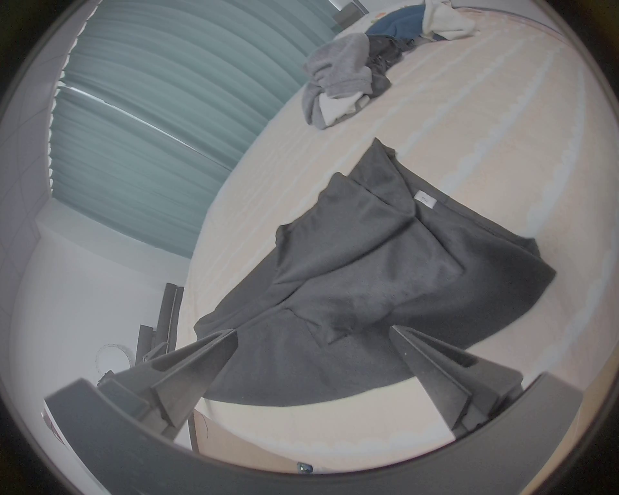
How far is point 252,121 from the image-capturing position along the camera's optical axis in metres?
1.162

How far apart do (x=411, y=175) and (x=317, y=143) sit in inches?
9.35

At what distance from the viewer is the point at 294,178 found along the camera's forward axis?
324 millimetres

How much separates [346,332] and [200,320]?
46.8cm

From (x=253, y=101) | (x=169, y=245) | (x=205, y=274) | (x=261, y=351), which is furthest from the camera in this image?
(x=169, y=245)

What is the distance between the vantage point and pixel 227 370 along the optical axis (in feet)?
0.775

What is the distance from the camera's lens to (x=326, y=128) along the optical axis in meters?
0.312

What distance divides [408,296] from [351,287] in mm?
50

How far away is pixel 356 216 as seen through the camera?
164mm

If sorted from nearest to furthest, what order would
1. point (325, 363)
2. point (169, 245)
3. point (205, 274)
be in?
point (325, 363) < point (205, 274) < point (169, 245)

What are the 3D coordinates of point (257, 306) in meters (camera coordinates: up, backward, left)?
(-0.088, -0.238, 0.078)

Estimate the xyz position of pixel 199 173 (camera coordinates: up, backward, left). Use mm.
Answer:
(725, -1369, 1074)

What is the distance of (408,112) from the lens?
0.566 ft

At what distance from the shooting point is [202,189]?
150.1 cm

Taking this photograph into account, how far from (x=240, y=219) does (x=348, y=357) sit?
1.546ft

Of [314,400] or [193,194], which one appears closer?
[314,400]

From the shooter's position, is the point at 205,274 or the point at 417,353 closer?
the point at 417,353

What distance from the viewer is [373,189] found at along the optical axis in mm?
164

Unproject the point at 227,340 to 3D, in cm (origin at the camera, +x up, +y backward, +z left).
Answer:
(-5.0, -7.8, 4.4)

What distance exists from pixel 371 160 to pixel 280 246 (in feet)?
0.528

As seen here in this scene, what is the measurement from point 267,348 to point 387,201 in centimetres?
21.6

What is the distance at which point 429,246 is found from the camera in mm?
108
